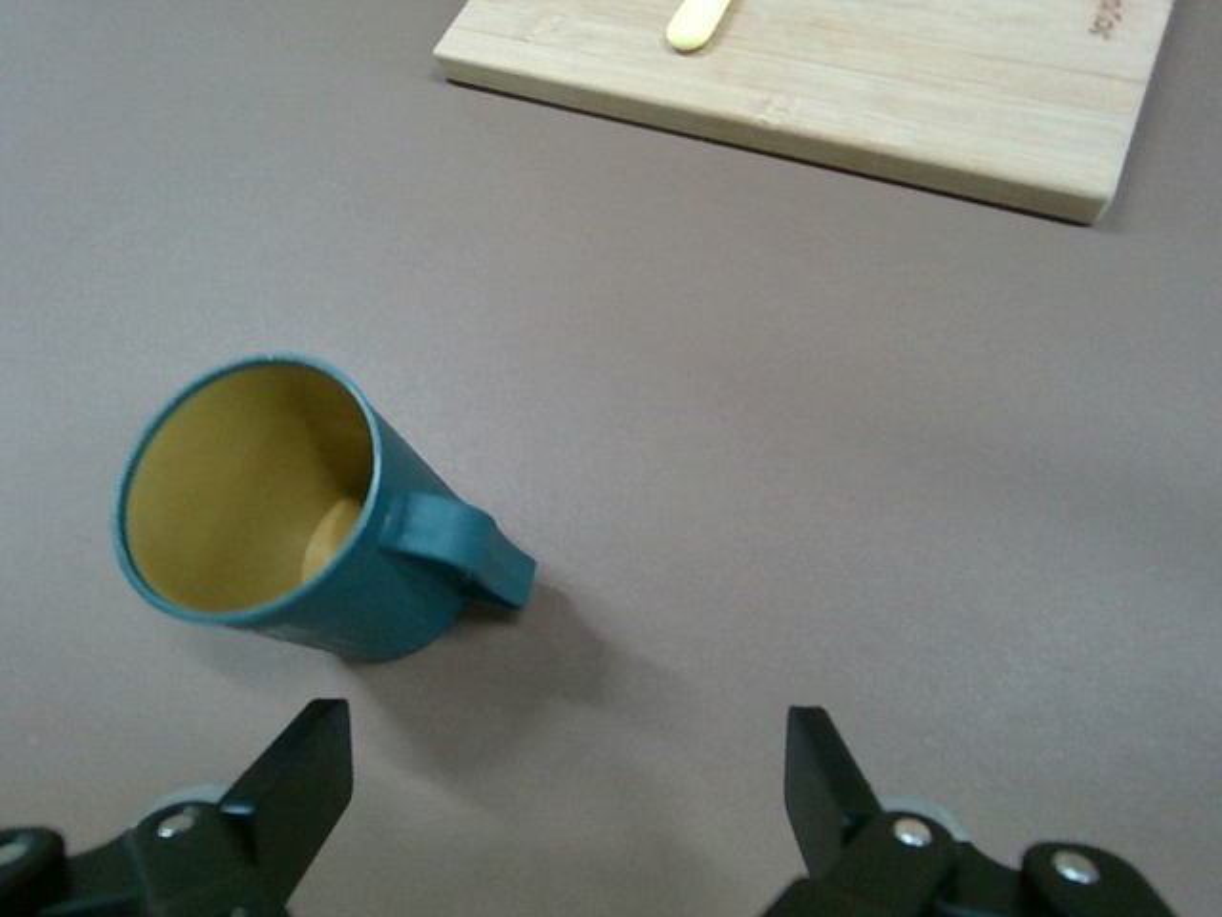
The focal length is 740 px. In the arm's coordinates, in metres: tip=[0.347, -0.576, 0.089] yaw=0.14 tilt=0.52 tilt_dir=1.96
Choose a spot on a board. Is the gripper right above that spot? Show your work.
Board: pixel (1003, 104)
Going straight down, the gripper lands at: (629, 762)
Error right in the image ≈ 0.173 m
Error up in the image ≈ 0.257 m
Image right, in the arm's axes = (cos(yaw), sin(yaw)) = (cos(0.14), sin(0.14)) = (0.990, 0.140)
Image up, in the arm's axes = (-sin(yaw), cos(yaw)) = (-0.140, 0.990)
Move = error right × image right + error up × image up = 0.173 × (0.990, 0.140) + 0.257 × (-0.140, 0.990) = (0.135, 0.279) m
Goal = tip + move = (0.347, -0.576) + (0.135, 0.279) = (0.482, -0.297) m
Length of the move = √(0.135² + 0.279²) = 0.310 m
Lined up (within 0.02 m)? 0.310 ≥ 0.02, so no
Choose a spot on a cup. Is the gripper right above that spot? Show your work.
Cup: pixel (277, 514)
Going straight down, the gripper lands at: (629, 762)
Error right in the image ≈ -0.123 m
Error up in the image ≈ 0.086 m
Image right, in the arm's axes = (cos(yaw), sin(yaw)) = (cos(0.14), sin(0.14)) = (0.990, 0.140)
Image up, in the arm's axes = (-sin(yaw), cos(yaw)) = (-0.140, 0.990)
Move = error right × image right + error up × image up = -0.123 × (0.990, 0.140) + 0.086 × (-0.140, 0.990) = (-0.134, 0.068) m
Goal = tip + move = (0.347, -0.576) + (-0.134, 0.068) = (0.213, -0.508) m
Length of the move = √((-0.134)² + 0.068²) = 0.150 m
Lined up (within 0.02 m)? 0.150 ≥ 0.02, so no
